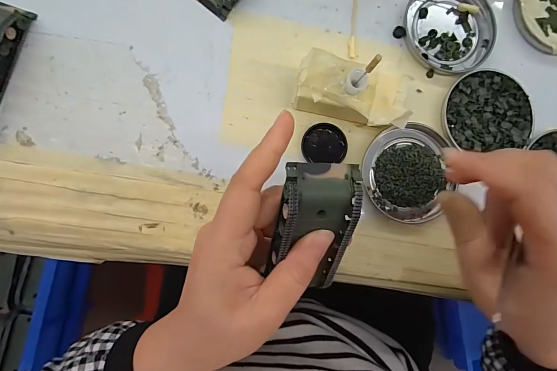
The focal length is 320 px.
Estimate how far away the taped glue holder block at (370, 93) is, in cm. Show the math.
Endpoints: (296, 85), (412, 114)
Real size ≈ 9.0 cm
Size in the image = sqrt((412 - 296)^2 + (114 - 85)^2) = 120 px
Depth = focal length * real size / size in the image = 320 * 9.0 / 120 = 24.0 cm
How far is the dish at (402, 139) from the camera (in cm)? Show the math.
Endpoints: (408, 122), (408, 224)
Real size ≈ 8.2 cm
Size in the image = 224 - 122 = 102 px
Depth = focal length * real size / size in the image = 320 * 8.2 / 102 = 25.7 cm
